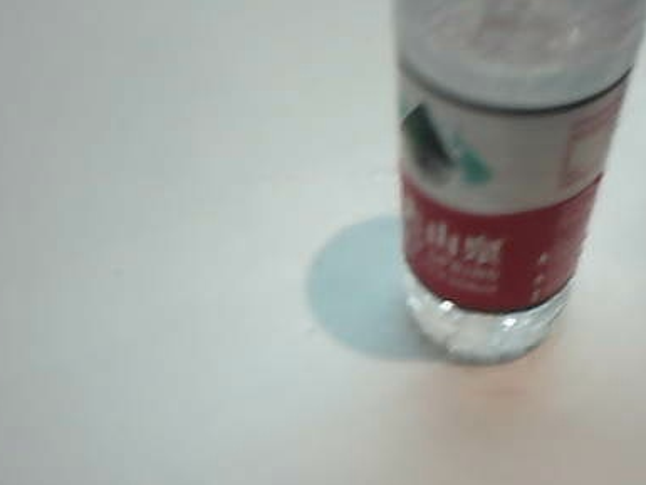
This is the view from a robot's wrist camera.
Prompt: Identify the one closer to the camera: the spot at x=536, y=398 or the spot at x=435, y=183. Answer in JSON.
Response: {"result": "spot at x=435, y=183"}

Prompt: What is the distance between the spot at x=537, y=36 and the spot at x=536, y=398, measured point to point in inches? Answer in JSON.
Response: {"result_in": 5.8}

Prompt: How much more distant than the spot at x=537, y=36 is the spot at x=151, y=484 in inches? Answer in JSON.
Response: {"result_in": 4.1}

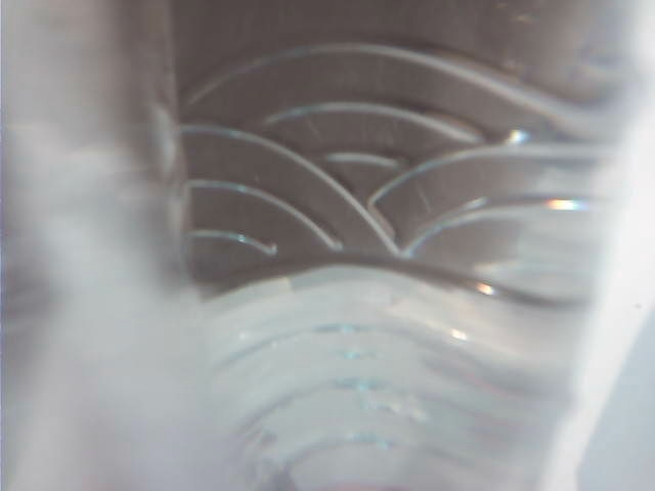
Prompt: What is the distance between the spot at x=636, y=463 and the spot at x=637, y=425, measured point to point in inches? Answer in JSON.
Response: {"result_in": 0.7}

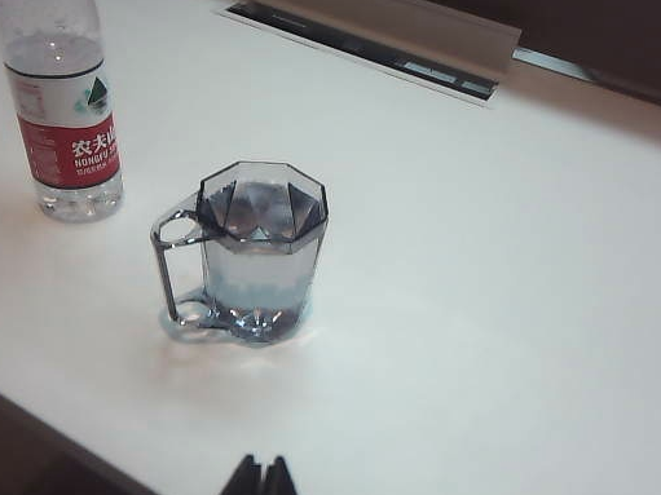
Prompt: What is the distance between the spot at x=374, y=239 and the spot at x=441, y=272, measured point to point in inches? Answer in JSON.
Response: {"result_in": 2.5}

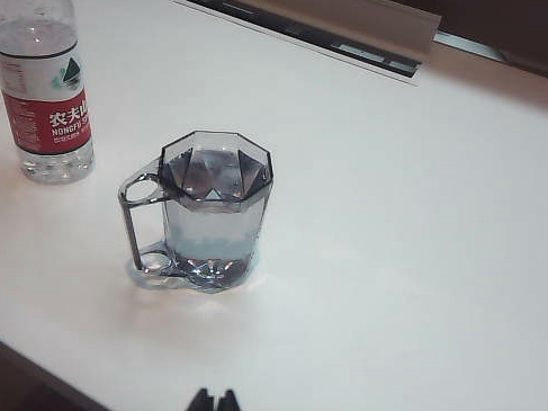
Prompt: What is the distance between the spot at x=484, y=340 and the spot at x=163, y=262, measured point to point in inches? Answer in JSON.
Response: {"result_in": 10.3}

